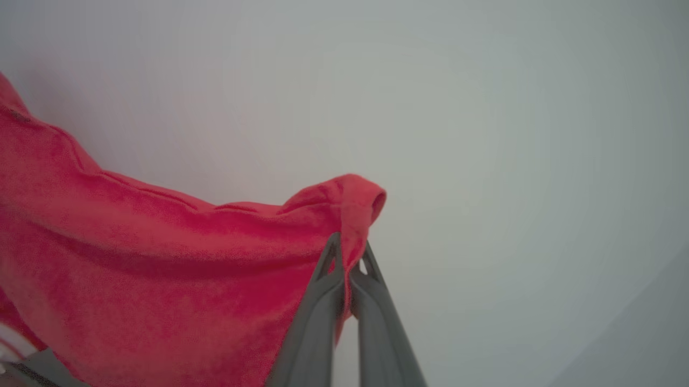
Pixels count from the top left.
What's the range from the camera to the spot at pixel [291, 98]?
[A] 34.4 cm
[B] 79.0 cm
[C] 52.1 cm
A
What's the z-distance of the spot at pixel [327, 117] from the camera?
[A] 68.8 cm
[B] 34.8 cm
B
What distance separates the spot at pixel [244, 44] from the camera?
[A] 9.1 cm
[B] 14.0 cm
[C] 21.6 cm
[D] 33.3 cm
D
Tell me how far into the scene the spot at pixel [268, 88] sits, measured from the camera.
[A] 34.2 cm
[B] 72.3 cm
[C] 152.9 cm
A
